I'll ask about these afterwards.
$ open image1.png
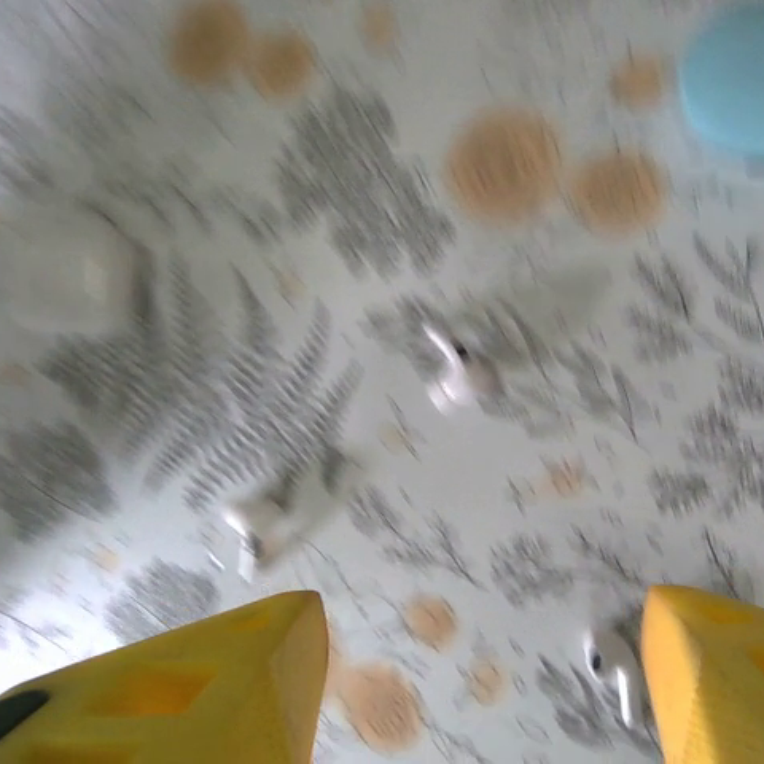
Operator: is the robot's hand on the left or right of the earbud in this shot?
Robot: Left
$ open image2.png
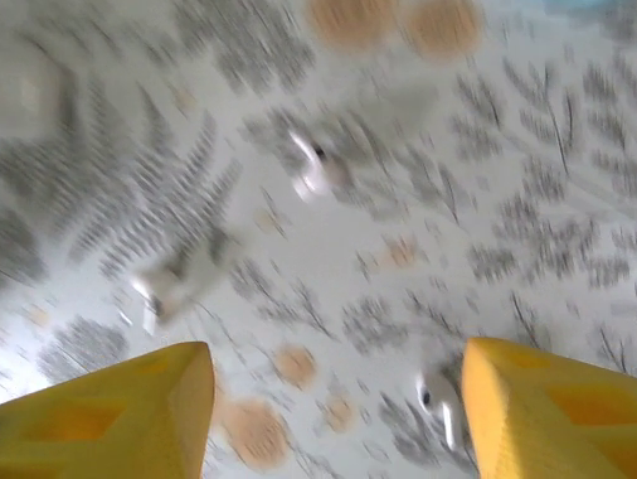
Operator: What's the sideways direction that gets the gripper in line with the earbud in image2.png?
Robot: Right
